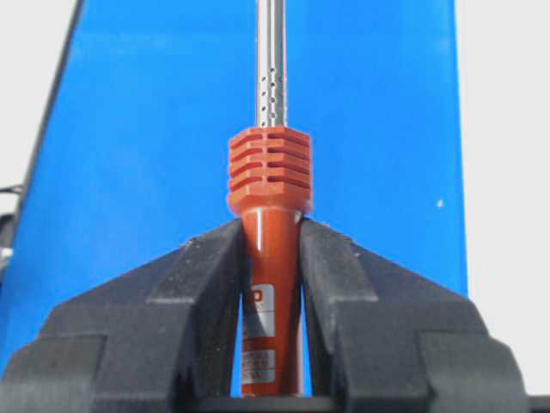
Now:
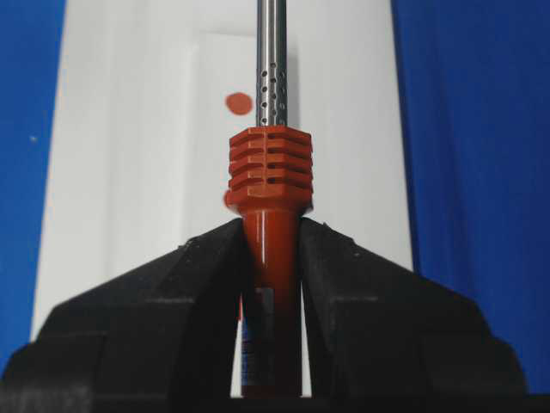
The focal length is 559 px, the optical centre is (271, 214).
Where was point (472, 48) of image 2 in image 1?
out of view
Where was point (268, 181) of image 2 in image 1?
moved
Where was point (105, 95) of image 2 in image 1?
[508, 145]
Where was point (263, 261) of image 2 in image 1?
moved
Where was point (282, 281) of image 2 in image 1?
moved
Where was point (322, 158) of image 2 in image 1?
out of view
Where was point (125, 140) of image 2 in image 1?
[538, 190]
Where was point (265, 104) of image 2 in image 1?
moved
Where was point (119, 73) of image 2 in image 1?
[520, 121]
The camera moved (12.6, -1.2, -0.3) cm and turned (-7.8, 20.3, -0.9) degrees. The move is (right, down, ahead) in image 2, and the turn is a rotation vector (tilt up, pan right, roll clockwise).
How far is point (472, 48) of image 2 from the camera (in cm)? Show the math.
Same point in image 1: out of view, so can't triangulate
Estimated depth: about 41.2 cm
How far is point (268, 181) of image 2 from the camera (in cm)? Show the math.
Same point in image 1: it moved, so can't triangulate
Estimated depth: about 15.0 cm
